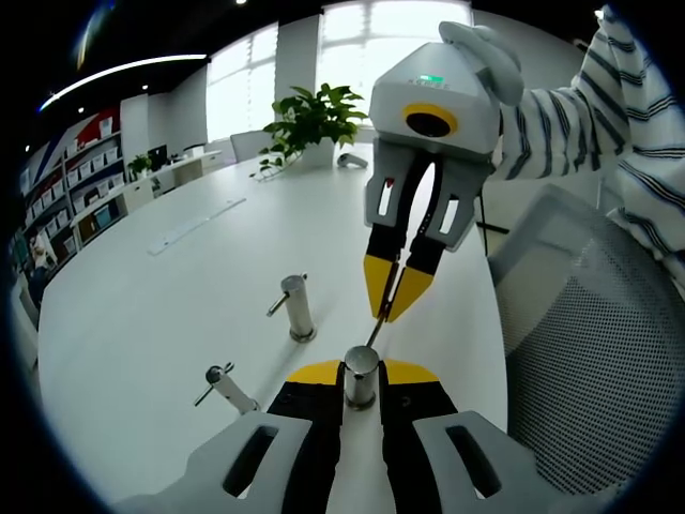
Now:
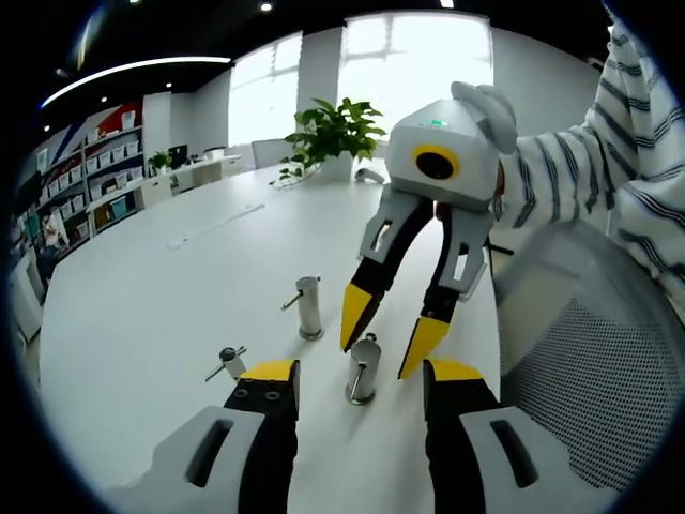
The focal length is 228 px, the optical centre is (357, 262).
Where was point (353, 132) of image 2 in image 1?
[333, 117]
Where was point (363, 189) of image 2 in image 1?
[346, 174]
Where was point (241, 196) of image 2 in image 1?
[222, 191]
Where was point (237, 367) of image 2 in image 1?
[227, 387]
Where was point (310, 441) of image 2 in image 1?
hidden
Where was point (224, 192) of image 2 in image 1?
[205, 188]
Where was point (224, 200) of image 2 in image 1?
[206, 197]
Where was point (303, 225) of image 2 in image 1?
[286, 217]
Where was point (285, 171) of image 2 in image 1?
[265, 162]
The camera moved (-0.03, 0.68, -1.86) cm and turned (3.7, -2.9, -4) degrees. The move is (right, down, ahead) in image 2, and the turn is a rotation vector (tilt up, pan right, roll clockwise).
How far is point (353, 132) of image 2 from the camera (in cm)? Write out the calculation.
Match in image 1: (333, 117)
Lens distortion: too large to triangulate
Depth by eye: about 82.2 cm
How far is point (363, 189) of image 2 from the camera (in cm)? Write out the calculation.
Match in image 1: (346, 174)
Lens distortion: small
Without the rotation = (346, 174) rotated by (-3.7, 2.9, 4) degrees = (363, 190)
Shift in y = 190 - 189 = 1 px, too small to triangulate
Depth by eye: about 79.2 cm
